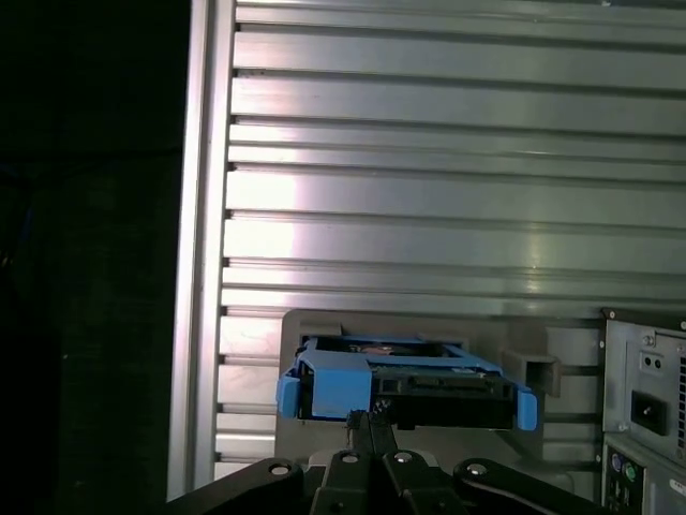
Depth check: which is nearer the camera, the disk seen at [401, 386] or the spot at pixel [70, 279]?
The disk seen at [401, 386].
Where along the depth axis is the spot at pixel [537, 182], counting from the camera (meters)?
0.356 m.
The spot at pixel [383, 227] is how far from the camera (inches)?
13.9 in.
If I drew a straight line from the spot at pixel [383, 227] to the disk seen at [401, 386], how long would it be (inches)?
7.1 in.
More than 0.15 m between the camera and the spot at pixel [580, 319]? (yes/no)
Yes.
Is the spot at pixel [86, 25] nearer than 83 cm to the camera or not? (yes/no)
No.
